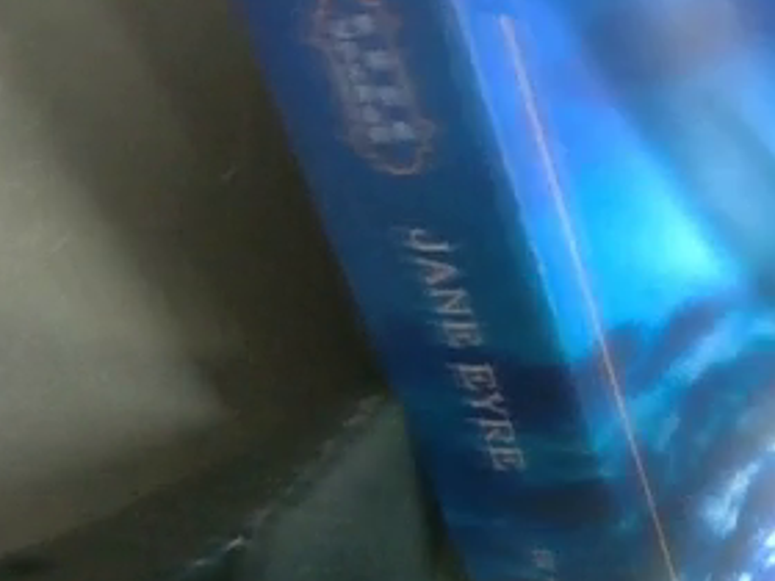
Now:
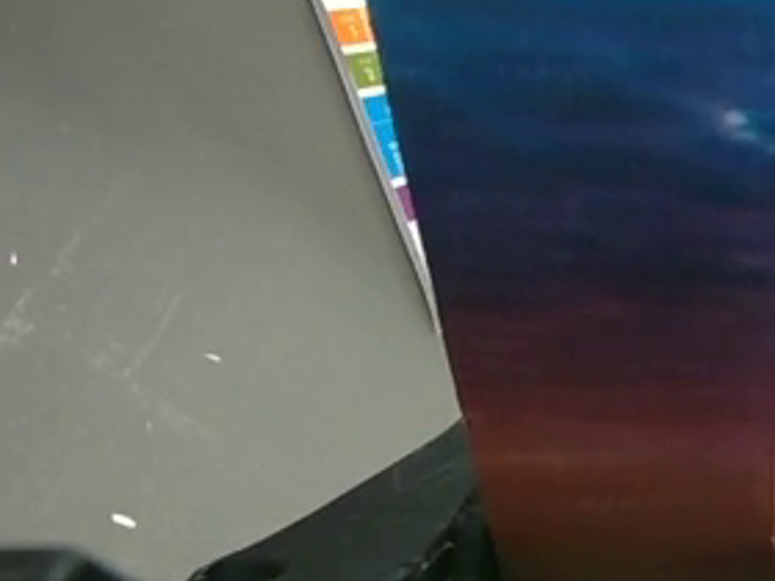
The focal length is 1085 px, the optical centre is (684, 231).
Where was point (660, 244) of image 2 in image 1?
moved
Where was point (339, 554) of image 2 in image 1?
on the gripper
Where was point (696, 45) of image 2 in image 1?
moved
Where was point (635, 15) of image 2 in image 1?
moved
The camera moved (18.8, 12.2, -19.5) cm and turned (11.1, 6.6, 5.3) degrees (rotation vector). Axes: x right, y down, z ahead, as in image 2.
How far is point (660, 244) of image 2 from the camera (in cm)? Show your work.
In image 1: it moved, so can't triangulate
Depth by eye ~ 7.1 cm
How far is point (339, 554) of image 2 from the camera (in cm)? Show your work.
In image 1: it moves with the camera, so can't triangulate
Depth by eye ~ 7.9 cm
